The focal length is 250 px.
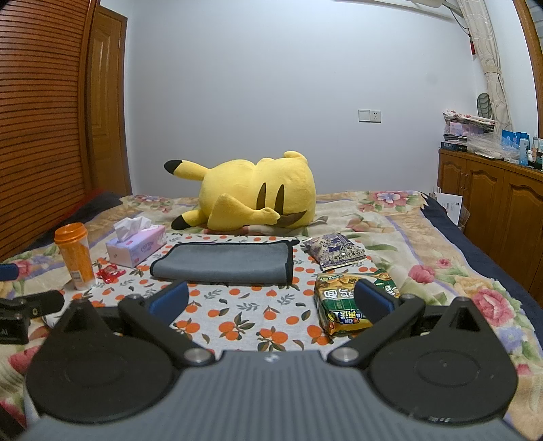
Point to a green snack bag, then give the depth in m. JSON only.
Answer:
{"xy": [343, 305], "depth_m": 0.348}

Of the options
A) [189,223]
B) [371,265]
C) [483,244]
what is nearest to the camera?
[371,265]

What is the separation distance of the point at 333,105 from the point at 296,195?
1.212m

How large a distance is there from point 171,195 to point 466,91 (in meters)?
2.651

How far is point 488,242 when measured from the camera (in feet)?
3.404

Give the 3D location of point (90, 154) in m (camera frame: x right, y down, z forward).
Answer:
(-0.841, -0.317, 0.899)

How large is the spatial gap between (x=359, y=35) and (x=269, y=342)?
2011 mm

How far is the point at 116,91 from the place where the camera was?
1.594 meters

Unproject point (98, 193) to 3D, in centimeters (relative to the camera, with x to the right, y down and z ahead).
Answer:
(-80.2, -13.9, 94.5)

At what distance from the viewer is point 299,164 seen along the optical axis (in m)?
0.779

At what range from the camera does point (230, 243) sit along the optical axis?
643 mm

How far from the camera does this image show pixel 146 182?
1985 mm

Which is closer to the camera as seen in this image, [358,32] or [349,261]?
[349,261]

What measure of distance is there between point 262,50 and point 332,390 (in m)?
1.986

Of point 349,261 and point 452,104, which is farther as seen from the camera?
point 452,104

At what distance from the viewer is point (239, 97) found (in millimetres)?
1676

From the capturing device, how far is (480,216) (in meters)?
1.118

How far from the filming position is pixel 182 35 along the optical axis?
1.523 metres
